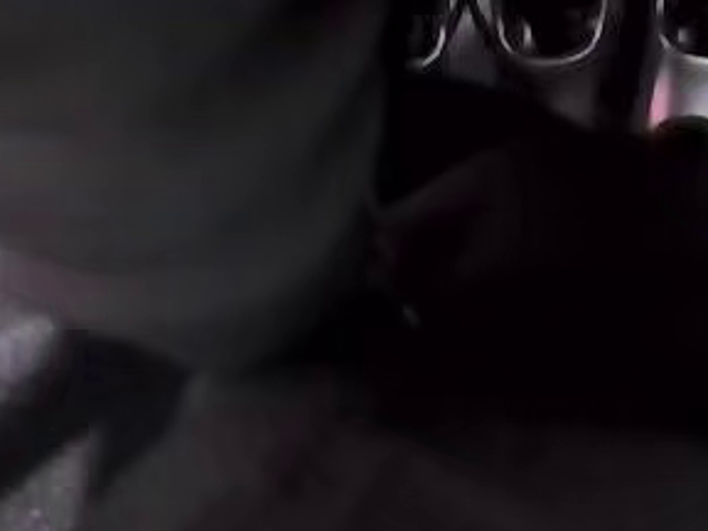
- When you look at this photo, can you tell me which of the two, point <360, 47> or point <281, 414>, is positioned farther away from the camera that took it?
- Point <281, 414>.
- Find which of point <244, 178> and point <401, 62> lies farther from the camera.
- Point <401, 62>.
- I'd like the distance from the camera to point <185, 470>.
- Approx. 8.7 cm.
